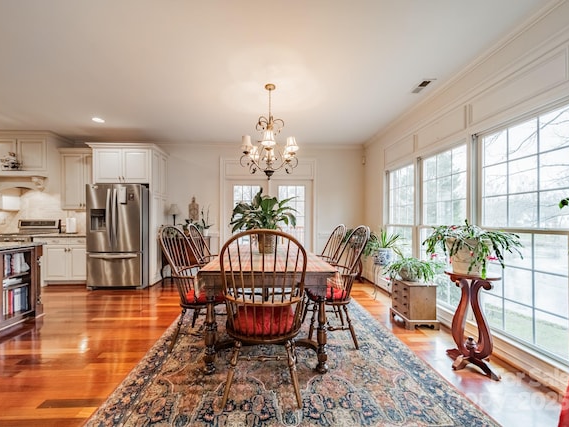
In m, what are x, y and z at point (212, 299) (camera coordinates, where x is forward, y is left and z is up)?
(1.87, 0.51, -0.60)

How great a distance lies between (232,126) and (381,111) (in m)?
2.18

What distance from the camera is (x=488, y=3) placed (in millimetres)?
1834

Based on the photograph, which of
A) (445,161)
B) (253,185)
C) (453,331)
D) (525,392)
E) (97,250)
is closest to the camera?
(525,392)

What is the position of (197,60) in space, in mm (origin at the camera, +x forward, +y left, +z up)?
(2419, 793, 1384)

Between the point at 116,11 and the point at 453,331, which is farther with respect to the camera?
the point at 453,331

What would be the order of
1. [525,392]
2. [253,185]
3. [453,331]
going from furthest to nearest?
[253,185] → [453,331] → [525,392]

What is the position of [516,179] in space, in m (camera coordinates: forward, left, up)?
(2.22, -1.83, 0.27)

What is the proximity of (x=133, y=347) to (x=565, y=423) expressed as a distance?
274cm

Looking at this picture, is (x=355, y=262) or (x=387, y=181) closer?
(x=355, y=262)

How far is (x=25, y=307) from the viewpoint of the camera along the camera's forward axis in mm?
2870

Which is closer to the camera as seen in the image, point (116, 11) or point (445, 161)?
point (116, 11)

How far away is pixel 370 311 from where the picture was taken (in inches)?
129

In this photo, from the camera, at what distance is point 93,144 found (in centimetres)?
432

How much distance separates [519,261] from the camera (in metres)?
2.20

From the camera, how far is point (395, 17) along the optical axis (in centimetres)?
194

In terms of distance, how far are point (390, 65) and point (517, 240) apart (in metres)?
1.83

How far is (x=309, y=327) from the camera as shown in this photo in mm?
2511

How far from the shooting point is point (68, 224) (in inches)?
180

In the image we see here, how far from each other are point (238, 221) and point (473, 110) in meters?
2.37

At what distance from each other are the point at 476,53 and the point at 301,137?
2839 mm

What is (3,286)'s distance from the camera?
2.63 metres

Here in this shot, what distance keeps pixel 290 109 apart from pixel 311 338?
2734mm
